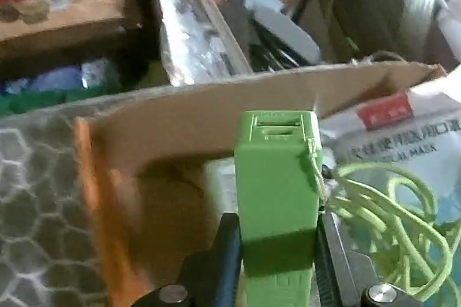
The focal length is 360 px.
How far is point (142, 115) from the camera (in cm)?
20.9
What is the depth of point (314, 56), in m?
0.66
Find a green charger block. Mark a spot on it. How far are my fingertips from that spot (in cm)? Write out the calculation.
Where the fingertips would meet: pixel (274, 228), depth: about 13.1 cm
Green charger block: pixel (277, 156), depth: about 10.0 cm
Forward = object depth - fingertip depth = 10.0 - 13.1 = -3.1 cm
Right of the fingertips: about 0.1 cm
Down from the fingertips: about -2.9 cm
Total distance = sqrt(forward^2 + right^2 + down^2) = sqrt((-3.1)^2 + 0.1^2 + (-2.9)^2) = 4.2 cm
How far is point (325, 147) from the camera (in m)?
0.32
